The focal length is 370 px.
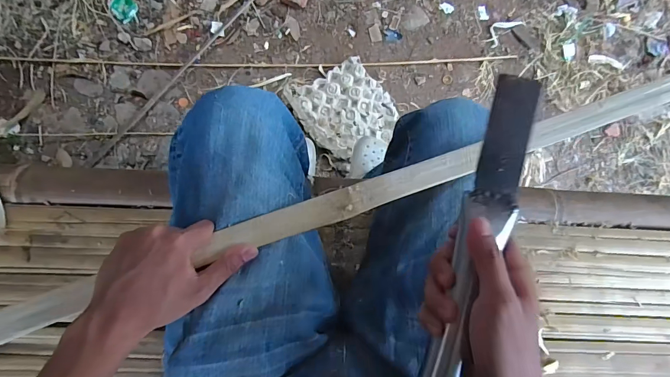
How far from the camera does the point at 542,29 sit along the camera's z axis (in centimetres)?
123.3

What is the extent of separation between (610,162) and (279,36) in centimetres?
113.6

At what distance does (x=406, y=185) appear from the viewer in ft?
1.208

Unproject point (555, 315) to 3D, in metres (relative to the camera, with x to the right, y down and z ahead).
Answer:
(0.282, 0.162, 0.486)

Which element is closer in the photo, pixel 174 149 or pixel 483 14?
pixel 174 149

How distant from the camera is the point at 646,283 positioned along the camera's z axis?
508mm

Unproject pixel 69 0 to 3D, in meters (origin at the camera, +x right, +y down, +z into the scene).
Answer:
(-0.808, -0.570, 1.081)

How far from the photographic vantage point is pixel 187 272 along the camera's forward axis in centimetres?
31.5

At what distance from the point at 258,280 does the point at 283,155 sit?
13.2 cm

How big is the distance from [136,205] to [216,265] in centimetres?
18.9

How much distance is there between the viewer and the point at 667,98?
383mm

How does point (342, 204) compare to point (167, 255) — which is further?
point (342, 204)

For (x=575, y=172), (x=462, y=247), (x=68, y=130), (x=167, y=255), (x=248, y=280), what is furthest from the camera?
(x=575, y=172)

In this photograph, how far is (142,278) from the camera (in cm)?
30.1

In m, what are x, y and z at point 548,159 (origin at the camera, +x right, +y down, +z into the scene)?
(0.680, -0.094, 1.191)

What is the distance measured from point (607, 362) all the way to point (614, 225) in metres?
0.177

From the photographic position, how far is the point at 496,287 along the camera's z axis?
9.63 inches

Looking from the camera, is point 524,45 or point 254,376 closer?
point 254,376

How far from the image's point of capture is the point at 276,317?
0.335 meters

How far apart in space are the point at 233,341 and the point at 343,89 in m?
0.921

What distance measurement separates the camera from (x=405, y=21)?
1.198 meters

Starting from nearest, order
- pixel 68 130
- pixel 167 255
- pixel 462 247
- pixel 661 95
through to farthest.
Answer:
pixel 462 247
pixel 167 255
pixel 661 95
pixel 68 130

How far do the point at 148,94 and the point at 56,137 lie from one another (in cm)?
28.3
